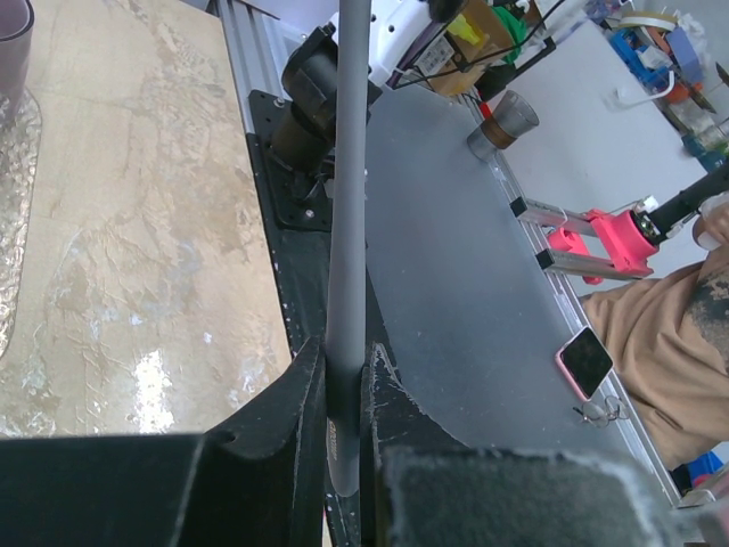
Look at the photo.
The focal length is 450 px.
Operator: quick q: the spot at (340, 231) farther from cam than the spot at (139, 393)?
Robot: no
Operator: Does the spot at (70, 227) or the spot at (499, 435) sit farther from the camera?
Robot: spot at (499, 435)
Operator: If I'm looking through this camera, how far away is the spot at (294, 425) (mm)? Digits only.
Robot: 80
